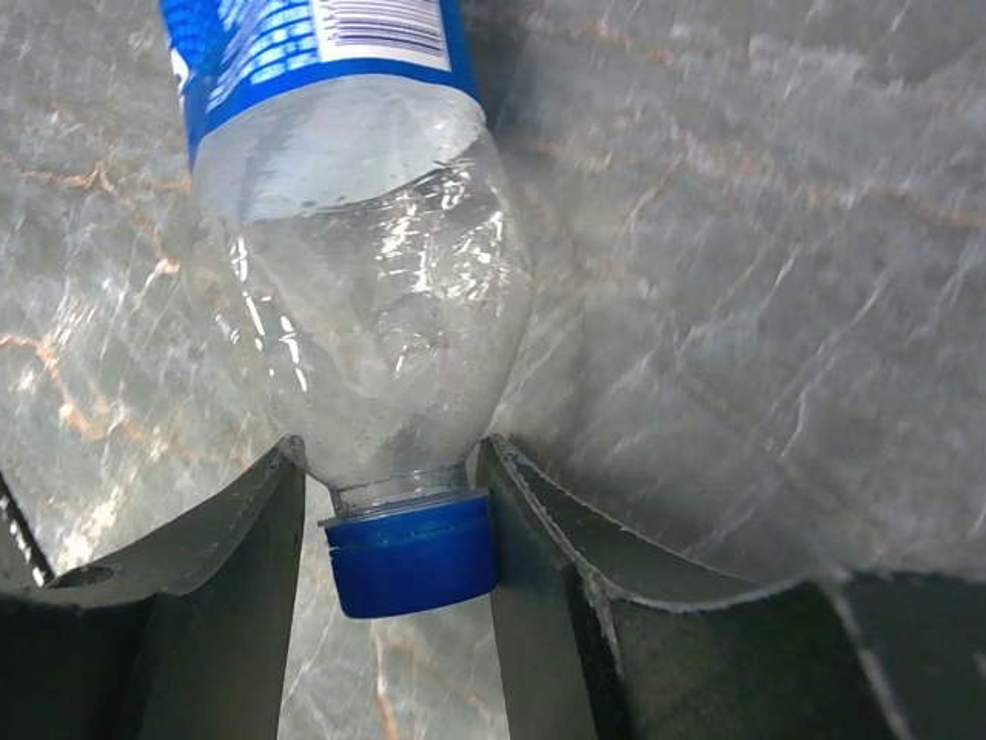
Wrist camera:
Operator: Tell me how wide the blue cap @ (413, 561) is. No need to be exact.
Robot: 0.02 meters.
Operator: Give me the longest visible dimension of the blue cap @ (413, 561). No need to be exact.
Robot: 0.03 meters.
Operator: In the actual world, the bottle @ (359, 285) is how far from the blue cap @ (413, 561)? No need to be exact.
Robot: 0.05 meters.
